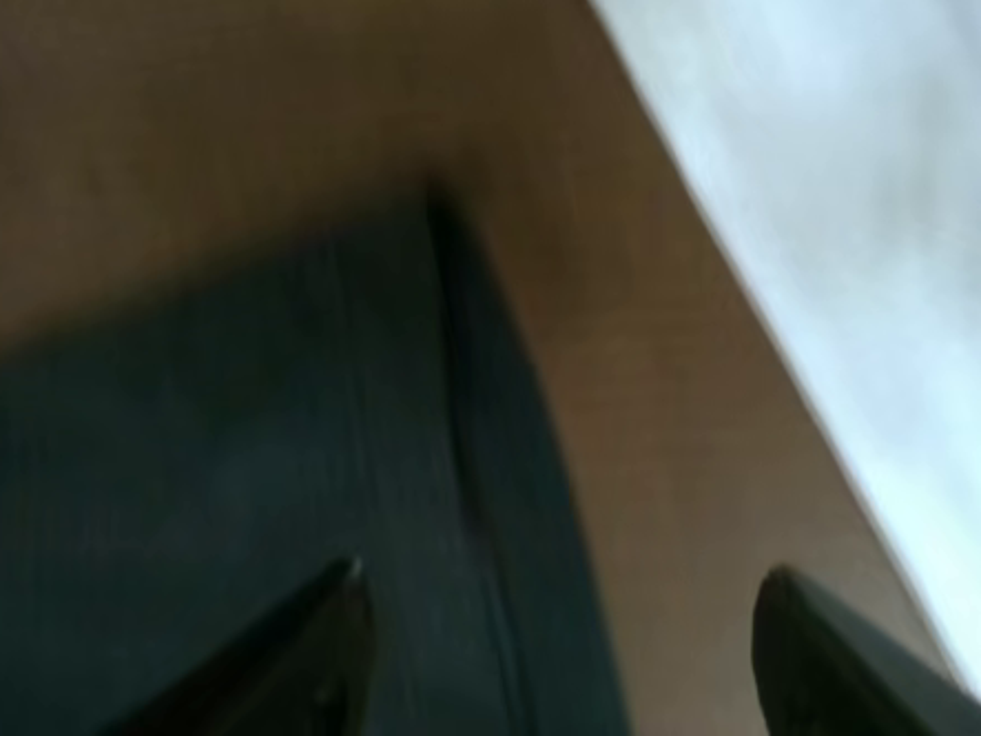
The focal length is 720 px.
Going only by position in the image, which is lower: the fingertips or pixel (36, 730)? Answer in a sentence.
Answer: Pixel (36, 730) is lower in the image.
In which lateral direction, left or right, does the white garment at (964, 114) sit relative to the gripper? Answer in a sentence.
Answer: Relative to the gripper, the white garment is on the right.
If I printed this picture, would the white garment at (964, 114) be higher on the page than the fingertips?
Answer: Yes.
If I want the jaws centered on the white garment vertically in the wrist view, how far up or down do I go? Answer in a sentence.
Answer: To line the gripper up with the white garment in its own frame, it must move 5.1 cm up.
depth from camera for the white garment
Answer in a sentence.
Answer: The white garment lies at roughly 14.6 cm from the camera.
